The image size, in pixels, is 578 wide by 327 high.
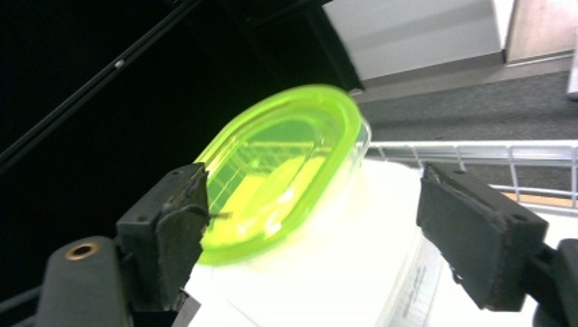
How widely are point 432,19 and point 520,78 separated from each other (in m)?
0.47

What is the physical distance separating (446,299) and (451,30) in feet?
5.29

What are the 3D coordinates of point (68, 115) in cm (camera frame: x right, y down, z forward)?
(-67.5, -15.2, 90.5)

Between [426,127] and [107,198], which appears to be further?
[426,127]

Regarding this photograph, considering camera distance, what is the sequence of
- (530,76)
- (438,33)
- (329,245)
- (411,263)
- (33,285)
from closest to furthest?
1. (411,263)
2. (329,245)
3. (33,285)
4. (530,76)
5. (438,33)

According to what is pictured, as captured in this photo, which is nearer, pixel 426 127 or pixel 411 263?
pixel 411 263

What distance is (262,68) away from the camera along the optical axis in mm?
1396

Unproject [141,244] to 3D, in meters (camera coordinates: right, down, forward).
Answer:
(-0.032, 0.018, 0.065)

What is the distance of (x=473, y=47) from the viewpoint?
56.74 inches

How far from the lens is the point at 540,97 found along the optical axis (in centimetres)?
119.4

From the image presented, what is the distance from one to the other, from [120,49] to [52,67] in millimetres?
211

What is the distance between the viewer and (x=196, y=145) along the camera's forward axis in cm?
121.3

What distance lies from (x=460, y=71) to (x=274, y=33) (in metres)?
0.99

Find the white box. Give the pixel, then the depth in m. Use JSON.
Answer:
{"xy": [327, 273], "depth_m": 0.150}

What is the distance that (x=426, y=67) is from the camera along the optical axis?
1630 mm

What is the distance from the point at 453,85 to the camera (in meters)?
1.49

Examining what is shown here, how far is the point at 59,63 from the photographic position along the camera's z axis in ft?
2.93

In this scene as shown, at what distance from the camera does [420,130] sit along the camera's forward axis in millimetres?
1414
